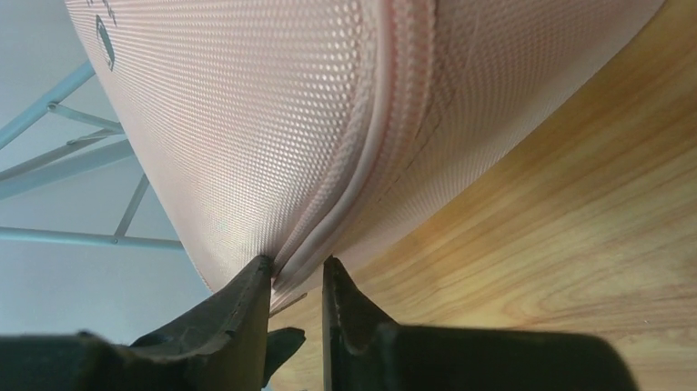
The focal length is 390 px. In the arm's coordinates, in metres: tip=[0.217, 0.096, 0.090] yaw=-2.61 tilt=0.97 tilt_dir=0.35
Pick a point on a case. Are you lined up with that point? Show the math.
Case: pixel (271, 118)
Spot straight below the gripper: (435, 187)
Gap right in the picture ≈ 0.003 m
Gap up in the picture ≈ 0.063 m
Picture right, in the arm's axes = (cos(yaw), sin(yaw)) = (cos(-2.61), sin(-2.61)) = (-0.862, -0.507)
Picture up, in the arm's axes = (-sin(yaw), cos(yaw)) = (0.507, -0.862)
Move = gap right * picture right + gap up * picture up = 0.003 * (-0.862, -0.507) + 0.063 * (0.507, -0.862) = (0.029, -0.056) m
Target = tip + move = (0.217, 0.096) + (0.029, -0.056) = (0.246, 0.040) m
Length of the move = sqrt(0.029^2 + (-0.056)^2) = 0.063 m
Lined up (within 0.02 m)? 0.063 >= 0.02, so no
